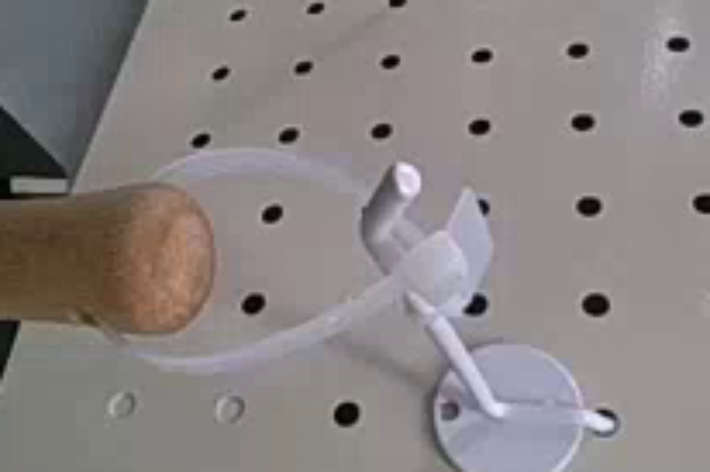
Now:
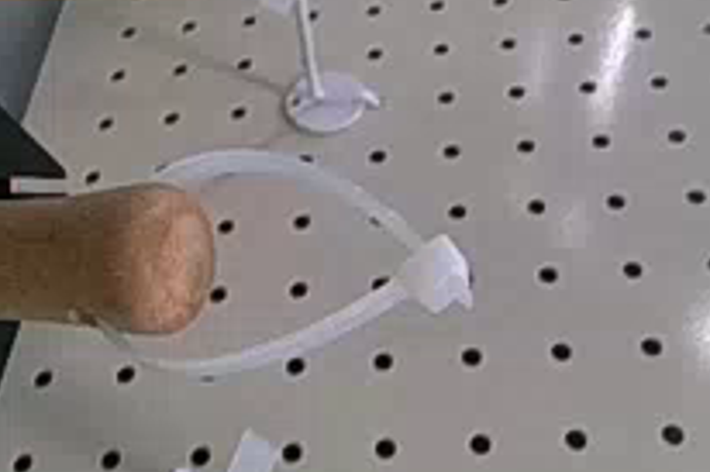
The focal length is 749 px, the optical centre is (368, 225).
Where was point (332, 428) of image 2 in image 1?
[532, 277]
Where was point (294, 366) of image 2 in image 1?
[484, 207]
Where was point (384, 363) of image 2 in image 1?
[590, 208]
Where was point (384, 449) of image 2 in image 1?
[594, 305]
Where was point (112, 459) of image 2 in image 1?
[254, 303]
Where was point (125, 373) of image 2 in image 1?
[271, 213]
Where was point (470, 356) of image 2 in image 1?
[704, 202]
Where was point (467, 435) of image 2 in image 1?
[705, 293]
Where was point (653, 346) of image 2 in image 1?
out of view
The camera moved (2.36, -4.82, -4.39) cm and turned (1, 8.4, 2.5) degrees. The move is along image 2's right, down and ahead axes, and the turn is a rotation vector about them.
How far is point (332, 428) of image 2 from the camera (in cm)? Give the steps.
Match in image 1: (532, 277)
Lens distortion: small
Corrected for the turn = (532, 277) rotated by (-1, -8.4, -2.5) degrees = (422, 284)
Shift in y = 284 - 428 = -144 px
Pixels from centre = 284 - 225 = 59 px
Depth = (focal length * move down - pixels from centre * move ahead) / shift = (749 * (-4.82) - 59 * (-4.39)) / (-144) = (-3610.18 - (-259.01)) / (-144) = -3351.17 / (-144) = 23.3 cm
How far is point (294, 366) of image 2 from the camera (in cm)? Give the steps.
Match in image 1: (484, 207)
Lens distortion: small
Corrected for the turn = (484, 207) rotated by (-1, -8.4, -2.5) degrees = (373, 218)
Shift in y = 218 - 366 = -148 px
Pixels from centre = 218 - 225 = -7 px
Depth = (focal length * move down - pixels from centre * move ahead) / shift = (749 * (-4.82) - (-7) * (-4.39)) / (-148) = (-3610.18 - 30.73) / (-148) = -3640.91 / (-148) = 24.6 cm
